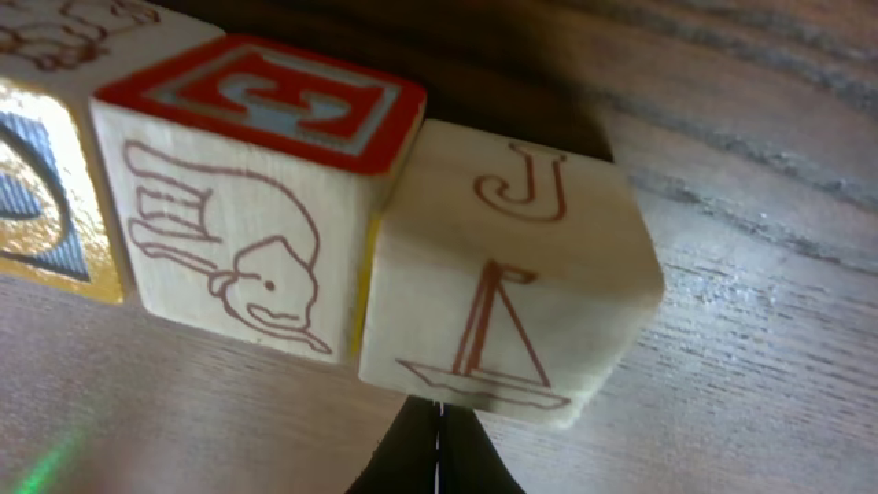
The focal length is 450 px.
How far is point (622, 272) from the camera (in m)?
0.046
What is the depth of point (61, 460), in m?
0.174
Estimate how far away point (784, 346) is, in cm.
8.4
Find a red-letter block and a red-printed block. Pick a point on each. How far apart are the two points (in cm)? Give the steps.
Red-letter block: at (257, 131), depth ≈ 4.4 cm
Red-printed block: at (251, 89), depth ≈ 5.1 cm
Gap in the image plane ≈ 0.7 cm
Depth gap = 5.1 - 4.4 = 0.7 cm
Distance = √(gap in the image plane² + depth gap²) = √(0.7² + 0.7²) = 1.0 cm
